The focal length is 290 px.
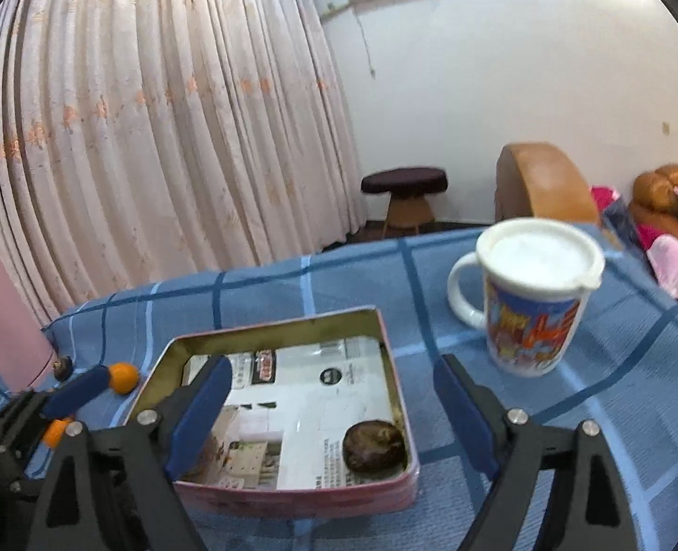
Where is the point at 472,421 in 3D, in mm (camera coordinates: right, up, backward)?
(41, -45, -73)

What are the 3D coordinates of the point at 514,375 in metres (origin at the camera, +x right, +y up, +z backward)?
(0.143, -0.080, -0.192)

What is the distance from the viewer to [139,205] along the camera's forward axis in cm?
100.6

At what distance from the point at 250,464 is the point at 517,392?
206mm

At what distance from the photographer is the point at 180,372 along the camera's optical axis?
246mm

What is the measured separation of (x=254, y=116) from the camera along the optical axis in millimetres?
1440

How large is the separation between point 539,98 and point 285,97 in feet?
6.132

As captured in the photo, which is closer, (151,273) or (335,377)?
(335,377)

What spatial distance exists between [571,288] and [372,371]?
0.550 feet

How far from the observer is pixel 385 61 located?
6.132ft

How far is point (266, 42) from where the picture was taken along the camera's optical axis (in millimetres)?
1384

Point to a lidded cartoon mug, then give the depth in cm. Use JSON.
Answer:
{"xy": [534, 302], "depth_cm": 14.6}

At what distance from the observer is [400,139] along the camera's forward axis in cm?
220.4

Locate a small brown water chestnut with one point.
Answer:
[373,446]

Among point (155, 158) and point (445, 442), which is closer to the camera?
point (445, 442)

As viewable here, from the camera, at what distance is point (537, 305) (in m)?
0.146

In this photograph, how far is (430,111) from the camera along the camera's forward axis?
77.29 inches

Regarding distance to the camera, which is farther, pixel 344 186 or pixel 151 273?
pixel 344 186
